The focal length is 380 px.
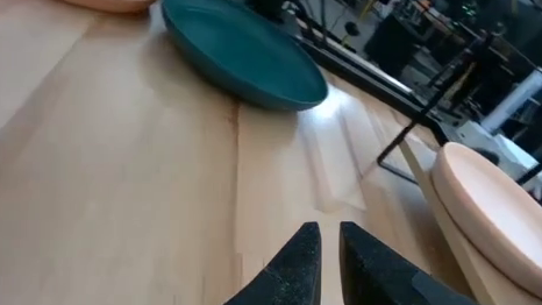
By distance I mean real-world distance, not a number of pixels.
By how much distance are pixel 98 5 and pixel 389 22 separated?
12.251 ft

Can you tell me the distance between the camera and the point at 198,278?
20.3cm

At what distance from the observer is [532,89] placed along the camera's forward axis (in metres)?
3.326

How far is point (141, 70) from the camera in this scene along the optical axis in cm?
31.8

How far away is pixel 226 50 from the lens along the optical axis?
1.398ft

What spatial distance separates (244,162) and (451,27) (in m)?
3.862

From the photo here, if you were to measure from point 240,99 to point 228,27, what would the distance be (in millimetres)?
133

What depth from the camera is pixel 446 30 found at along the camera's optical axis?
11.640 feet

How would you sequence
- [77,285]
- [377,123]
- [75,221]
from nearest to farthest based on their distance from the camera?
[77,285]
[75,221]
[377,123]

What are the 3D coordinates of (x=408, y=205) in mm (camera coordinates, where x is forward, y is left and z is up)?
(406, -153, -59)

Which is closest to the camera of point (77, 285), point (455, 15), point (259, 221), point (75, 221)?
point (77, 285)

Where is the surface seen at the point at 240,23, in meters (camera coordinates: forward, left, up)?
(0.470, 0.036, 0.156)

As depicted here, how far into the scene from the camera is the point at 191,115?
309 mm

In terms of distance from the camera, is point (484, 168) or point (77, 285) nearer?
point (77, 285)

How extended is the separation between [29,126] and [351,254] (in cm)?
20.6

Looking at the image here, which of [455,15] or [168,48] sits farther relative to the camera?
[455,15]

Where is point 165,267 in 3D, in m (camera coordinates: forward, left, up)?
(0.198, 0.055, -0.060)

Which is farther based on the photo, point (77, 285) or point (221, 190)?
point (221, 190)

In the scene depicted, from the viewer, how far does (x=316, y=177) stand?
34.3cm

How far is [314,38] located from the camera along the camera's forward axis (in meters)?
0.595

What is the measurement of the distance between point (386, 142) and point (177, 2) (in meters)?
0.307

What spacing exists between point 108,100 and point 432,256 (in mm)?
311

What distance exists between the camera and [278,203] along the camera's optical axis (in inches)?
11.26
